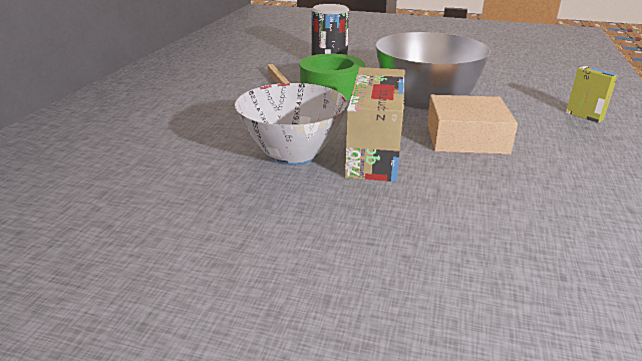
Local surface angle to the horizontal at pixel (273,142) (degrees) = 62°
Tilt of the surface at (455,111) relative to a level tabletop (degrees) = 0°
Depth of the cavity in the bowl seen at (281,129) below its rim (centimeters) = 7.2 cm
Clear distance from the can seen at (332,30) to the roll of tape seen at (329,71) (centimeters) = 6.3 cm
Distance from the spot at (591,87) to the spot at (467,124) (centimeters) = 25.0 cm
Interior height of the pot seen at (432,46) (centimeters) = 7.8 cm
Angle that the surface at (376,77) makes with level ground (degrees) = 0°
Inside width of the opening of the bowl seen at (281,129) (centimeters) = 14.3 cm
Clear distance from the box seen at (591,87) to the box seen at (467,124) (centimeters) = 14.0 cm
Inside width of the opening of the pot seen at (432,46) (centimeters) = 18.6 cm
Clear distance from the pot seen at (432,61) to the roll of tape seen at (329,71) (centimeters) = 2.4 cm
